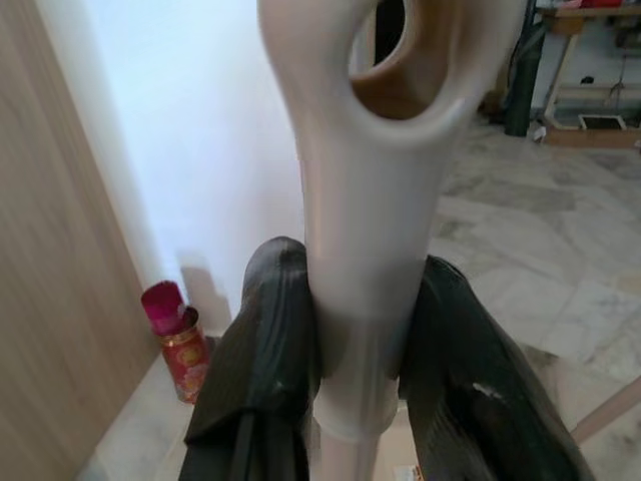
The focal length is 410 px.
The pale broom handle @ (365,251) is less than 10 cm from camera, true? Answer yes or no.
yes

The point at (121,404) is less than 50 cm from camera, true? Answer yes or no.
no

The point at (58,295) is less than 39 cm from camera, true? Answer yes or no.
no

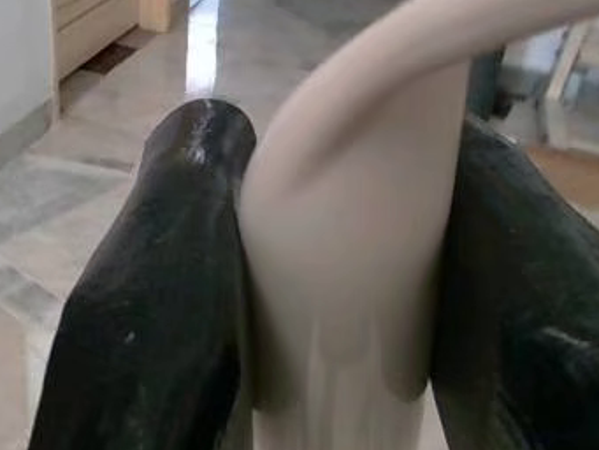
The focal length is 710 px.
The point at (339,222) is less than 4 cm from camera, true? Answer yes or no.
no

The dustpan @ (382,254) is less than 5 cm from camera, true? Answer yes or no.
no

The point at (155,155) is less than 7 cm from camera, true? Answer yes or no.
no

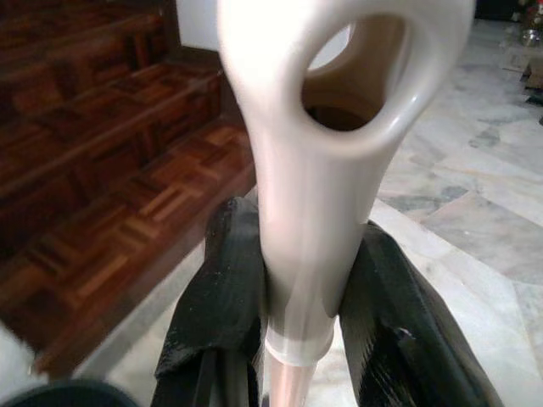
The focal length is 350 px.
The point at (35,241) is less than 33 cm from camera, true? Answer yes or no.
no

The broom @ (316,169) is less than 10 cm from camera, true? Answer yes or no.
yes

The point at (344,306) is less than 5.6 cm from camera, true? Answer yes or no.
no

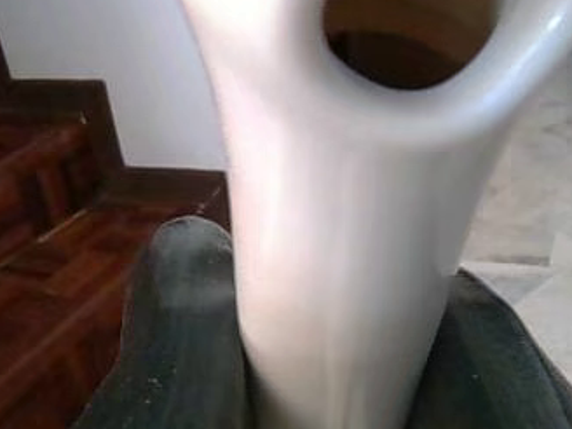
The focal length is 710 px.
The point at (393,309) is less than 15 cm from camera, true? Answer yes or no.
yes

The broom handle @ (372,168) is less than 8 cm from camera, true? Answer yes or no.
yes

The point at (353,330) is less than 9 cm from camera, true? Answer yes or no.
yes

